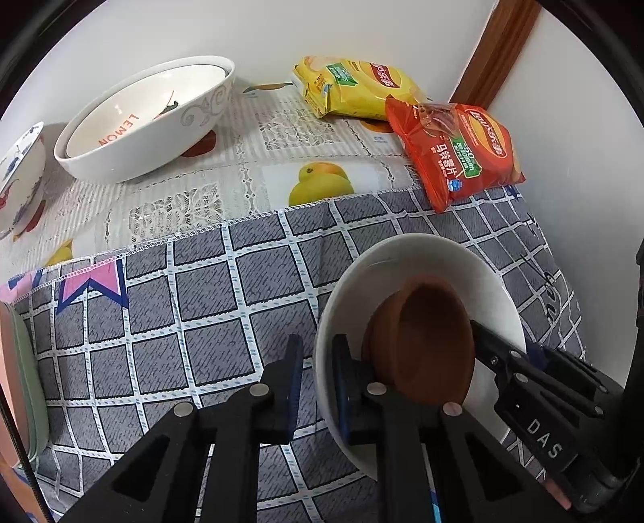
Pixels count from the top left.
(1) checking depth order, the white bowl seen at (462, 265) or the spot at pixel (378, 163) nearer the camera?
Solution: white bowl seen at (462, 265)
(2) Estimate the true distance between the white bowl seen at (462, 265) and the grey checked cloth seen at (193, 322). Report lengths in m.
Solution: 0.161
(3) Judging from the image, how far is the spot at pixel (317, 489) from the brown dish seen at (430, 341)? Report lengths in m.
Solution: 0.108
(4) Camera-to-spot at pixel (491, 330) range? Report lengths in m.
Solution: 0.120
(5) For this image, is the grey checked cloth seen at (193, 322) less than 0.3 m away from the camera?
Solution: Yep.
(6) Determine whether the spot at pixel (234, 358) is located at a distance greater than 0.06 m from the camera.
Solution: Yep.
